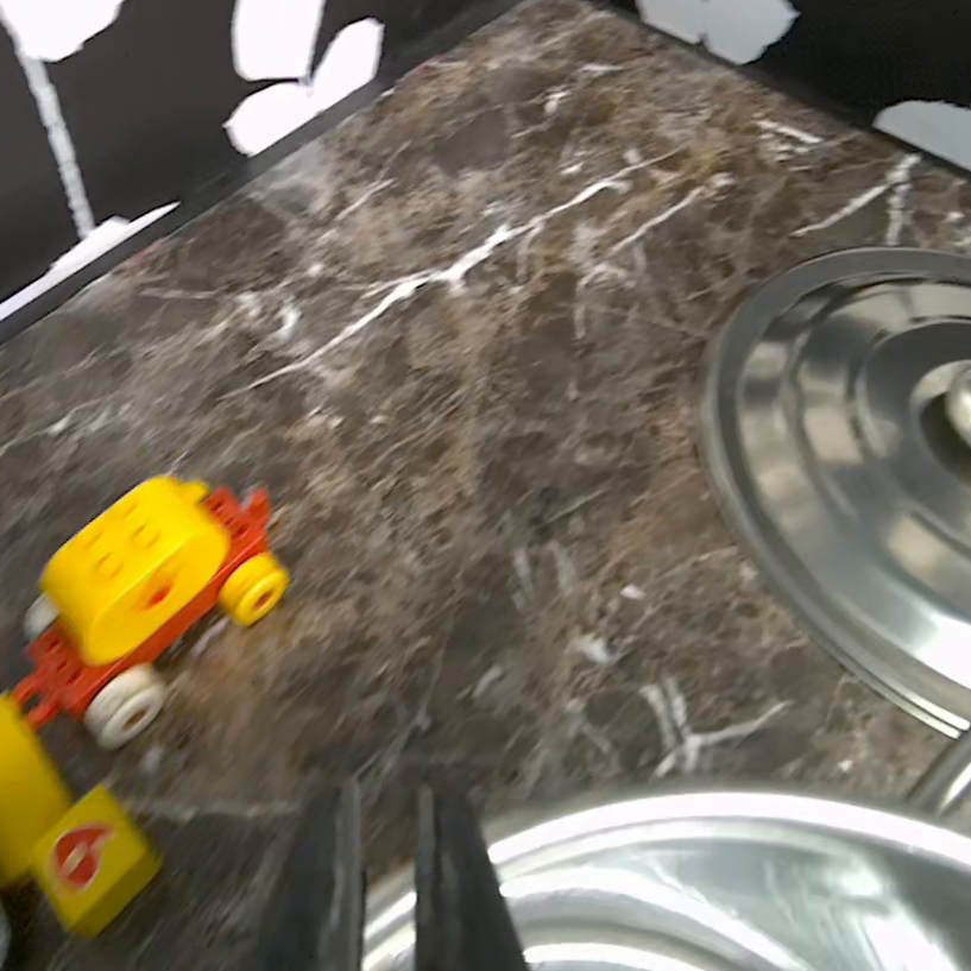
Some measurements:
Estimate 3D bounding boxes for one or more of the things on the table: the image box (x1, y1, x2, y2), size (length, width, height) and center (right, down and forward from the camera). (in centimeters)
- yellow toy block: [33, 786, 162, 937]; [3.2, 3.1, 3.1]; [-13.4, 12.1, 28.6] cm

